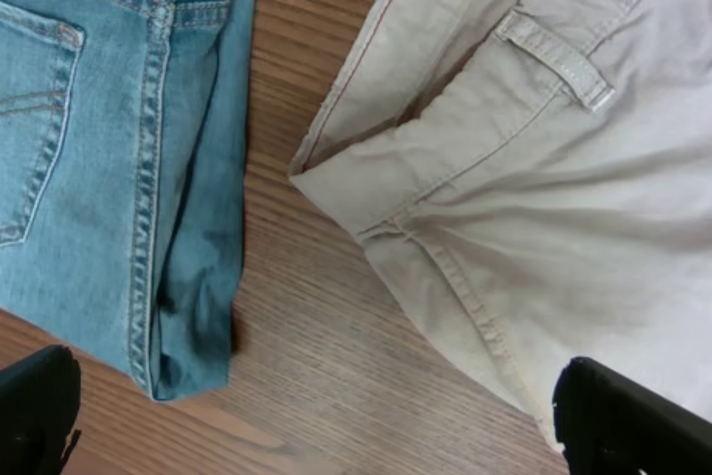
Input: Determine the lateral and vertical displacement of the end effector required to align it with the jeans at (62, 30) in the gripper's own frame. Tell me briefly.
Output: 12.1 cm left and 3.9 cm up, then it's aligned.
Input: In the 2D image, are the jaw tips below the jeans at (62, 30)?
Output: Yes.
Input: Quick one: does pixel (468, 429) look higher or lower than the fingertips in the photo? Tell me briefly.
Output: Pixel (468, 429) is lower in the photo.
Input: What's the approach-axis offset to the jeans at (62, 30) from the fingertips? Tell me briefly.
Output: Still 17.5 cm.
